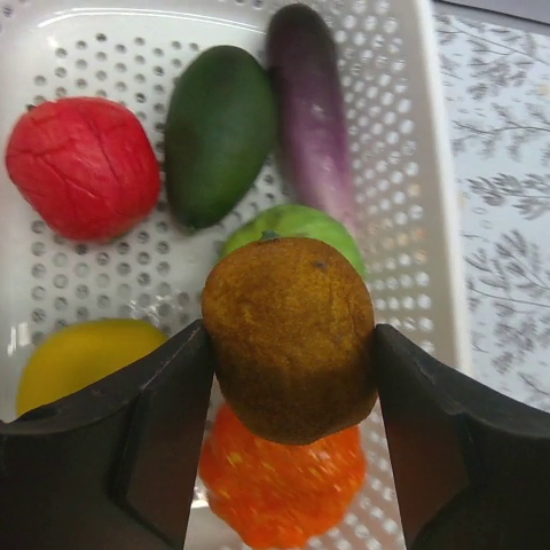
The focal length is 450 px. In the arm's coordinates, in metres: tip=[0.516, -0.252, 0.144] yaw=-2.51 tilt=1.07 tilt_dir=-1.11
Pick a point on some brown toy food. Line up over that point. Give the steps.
Brown toy food: at (288, 308)
Spot straight below the gripper: (294, 333)
Gap right in the image ≈ -0.008 m
Gap up in the image ≈ 0.006 m
Image right, in the arm's axes = (cos(yaw), sin(yaw)) = (cos(-2.51), sin(-2.51)) = (-0.807, -0.590)
Image up, in the arm's axes = (-sin(yaw), cos(yaw)) = (0.590, -0.807)
Move = gap right × image right + gap up × image up = -0.008 × (-0.807, -0.590) + 0.006 × (0.590, -0.807) = (0.010, 0.000) m
Goal = tip + move = (0.516, -0.252) + (0.010, 0.000) = (0.526, -0.252) m
Distance to move = √(0.010² + 0.000²) = 0.010 m
Already lined up (within 0.02 m)? 0.010 < 0.02, so yes
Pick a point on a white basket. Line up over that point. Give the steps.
White basket: at (15, 283)
Spot straight below the gripper: (294, 333)
Gap right in the image ≈ -0.116 m
Gap up in the image ≈ 0.029 m
Image right, in the arm's axes = (cos(yaw), sin(yaw)) = (cos(-2.51), sin(-2.51)) = (-0.807, -0.590)
Image up, in the arm's axes = (-sin(yaw), cos(yaw)) = (0.590, -0.807)
Move = gap right × image right + gap up × image up = -0.116 × (-0.807, -0.590) + 0.029 × (0.590, -0.807) = (0.111, 0.045) m
Goal = tip + move = (0.516, -0.252) + (0.111, 0.045) = (0.627, -0.207) m
Distance to move = √(0.111² + 0.045²) = 0.120 m
Already lined up (within 0.02 m)? 0.120 ≥ 0.02, so no
